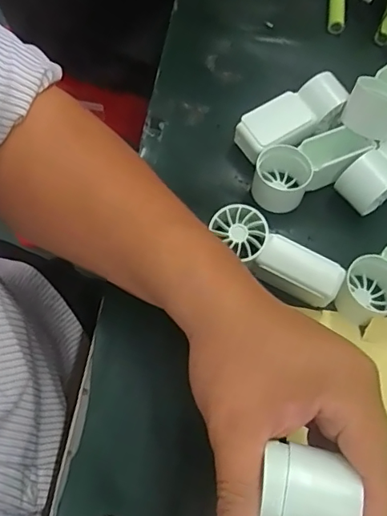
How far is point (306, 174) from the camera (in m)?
0.358
